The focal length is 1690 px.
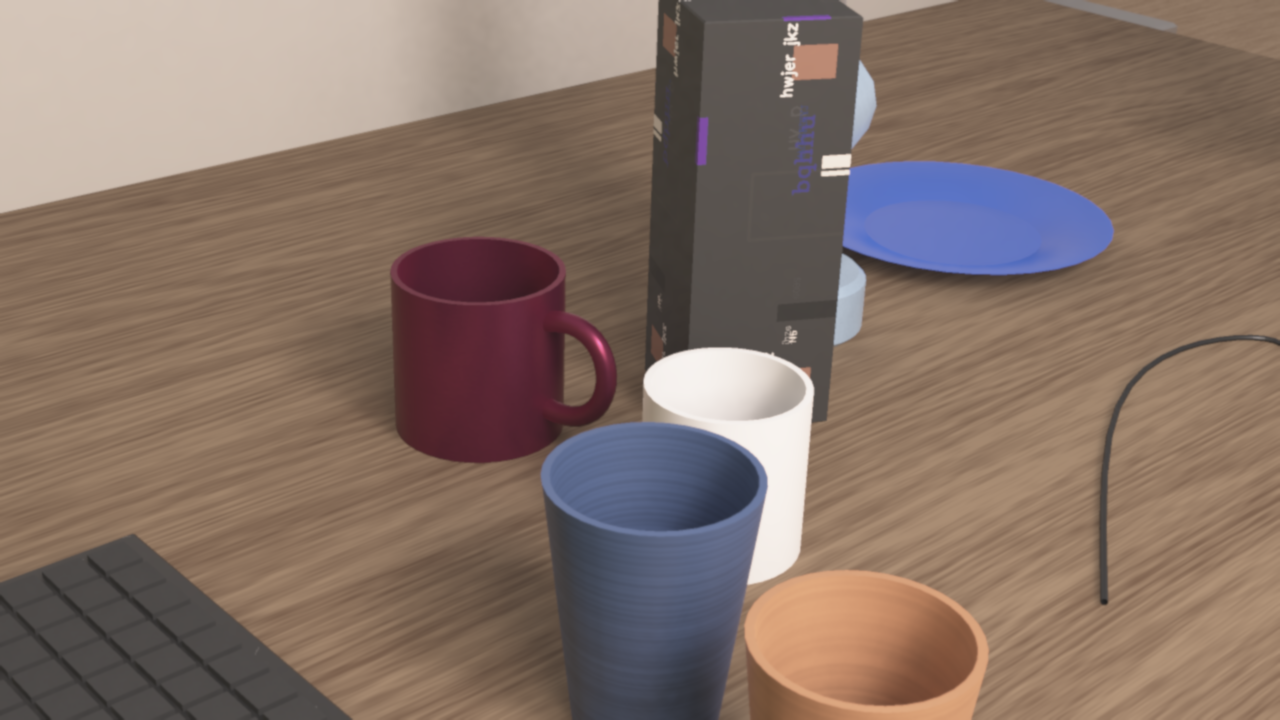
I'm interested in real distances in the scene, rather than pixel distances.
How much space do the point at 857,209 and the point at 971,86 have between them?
33.2 centimetres

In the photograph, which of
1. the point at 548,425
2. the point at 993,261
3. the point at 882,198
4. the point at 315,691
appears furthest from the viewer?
the point at 882,198

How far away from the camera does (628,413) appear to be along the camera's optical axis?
84.0cm

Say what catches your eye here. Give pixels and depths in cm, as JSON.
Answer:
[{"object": "plate", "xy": [969, 219], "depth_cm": 108.6}, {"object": "cup", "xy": [650, 585], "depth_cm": 56.1}]

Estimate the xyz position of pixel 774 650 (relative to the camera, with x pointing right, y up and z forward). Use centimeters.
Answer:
(4.2, -9.1, 53.1)

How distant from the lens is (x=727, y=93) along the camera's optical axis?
748mm

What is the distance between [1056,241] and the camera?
104.6 centimetres

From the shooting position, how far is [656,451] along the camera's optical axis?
62.0 centimetres

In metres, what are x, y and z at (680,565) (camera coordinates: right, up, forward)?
(0.013, -0.068, 0.557)

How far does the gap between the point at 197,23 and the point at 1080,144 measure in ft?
2.066

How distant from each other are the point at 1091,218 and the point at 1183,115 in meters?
0.302

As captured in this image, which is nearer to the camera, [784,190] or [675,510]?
[675,510]

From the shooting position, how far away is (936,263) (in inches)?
39.32

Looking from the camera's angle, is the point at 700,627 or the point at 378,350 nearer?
the point at 700,627

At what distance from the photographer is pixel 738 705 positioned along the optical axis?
63.3 centimetres

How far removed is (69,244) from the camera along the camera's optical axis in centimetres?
101.1

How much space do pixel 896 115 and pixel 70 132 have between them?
59.9 centimetres

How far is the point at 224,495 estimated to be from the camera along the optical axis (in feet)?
2.485
